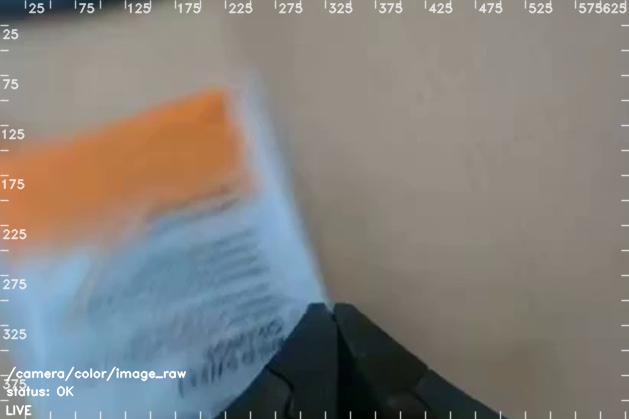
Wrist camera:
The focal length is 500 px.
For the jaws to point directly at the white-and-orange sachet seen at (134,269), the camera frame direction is up.
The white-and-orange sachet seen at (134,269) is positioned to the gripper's left.
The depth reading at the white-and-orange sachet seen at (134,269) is 11 cm.
